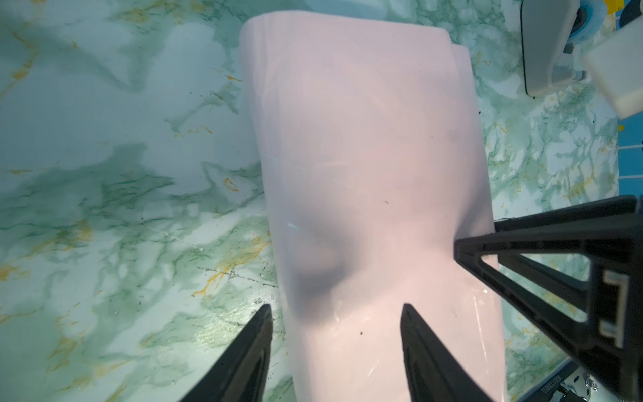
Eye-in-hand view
Question: Based on this photo, what's the distance between the spot at pixel (369, 369) and the spot at pixel (588, 338)?
1. 0.102 m 2. 0.059 m
Answer: 1

Question: please estimate depth for the spot at pixel (588, 338)
1. 0.054 m 2. 0.099 m 3. 0.029 m 4. 0.016 m
Answer: 2

Question: Estimate the camera's range to the spot at pixel (369, 369).
1. 0.209 m 2. 0.544 m 3. 0.129 m 4. 0.337 m
Answer: 3

Question: Which one is farther, camera-wise: the spot at pixel (404, 221) or the spot at pixel (238, 135)?
1. the spot at pixel (404, 221) 2. the spot at pixel (238, 135)
Answer: 2

Question: camera to the spot at pixel (88, 355) distance pls
1. 0.138 m 2. 0.068 m 3. 0.033 m 4. 0.279 m
Answer: 1

